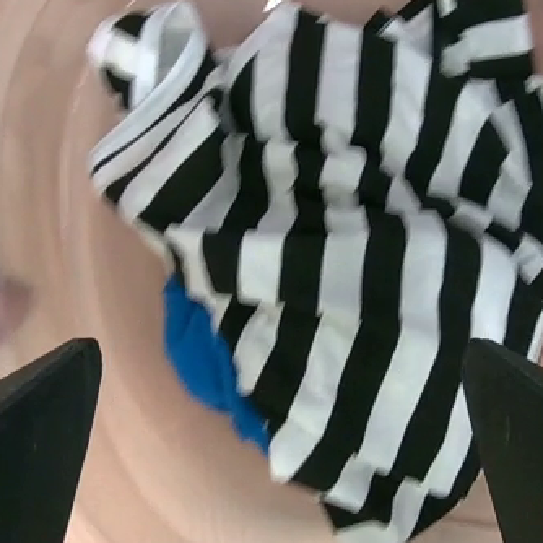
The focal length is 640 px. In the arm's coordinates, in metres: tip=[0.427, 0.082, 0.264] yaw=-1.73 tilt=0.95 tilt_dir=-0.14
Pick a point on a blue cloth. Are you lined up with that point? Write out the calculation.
Blue cloth: at (200, 355)
Spot straight below the gripper: (294, 338)
Error right in the image ≈ -0.053 m
Error up in the image ≈ -0.010 m
Image right, in the arm's axes = (cos(yaw), sin(yaw)) = (cos(-1.73), sin(-1.73)) = (-0.159, -0.987)
Image up, in the arm's axes = (-sin(yaw), cos(yaw)) = (0.987, -0.159)
Move = error right · image right + error up · image up = -0.053 · (-0.159, -0.987) + (-0.010) · (0.987, -0.159) = (-0.001, 0.054) m
Target = tip + move = (0.427, 0.082) + (-0.001, 0.054) = (0.426, 0.136) m
Length of the move = √((-0.001)² + 0.054²) = 0.054 m
Lined up (within 0.02 m)? 0.054 ≥ 0.02, so no
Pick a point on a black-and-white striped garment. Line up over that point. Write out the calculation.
Black-and-white striped garment: at (379, 249)
Spot straight below the gripper: (294, 338)
Error right in the image ≈ 0.040 m
Error up in the image ≈ 0.041 m
Image right, in the arm's axes = (cos(yaw), sin(yaw)) = (cos(-1.73), sin(-1.73)) = (-0.159, -0.987)
Image up, in the arm's axes = (-sin(yaw), cos(yaw)) = (0.987, -0.159)
Move = error right · image right + error up · image up = 0.040 · (-0.159, -0.987) + 0.041 · (0.987, -0.159) = (0.034, -0.046) m
Target = tip + move = (0.427, 0.082) + (0.034, -0.046) = (0.461, 0.036) m
Length of the move = √(0.034² + (-0.046)²) = 0.057 m
Lined up before moving (within 0.02 m)? 0.057 ≥ 0.02, so no
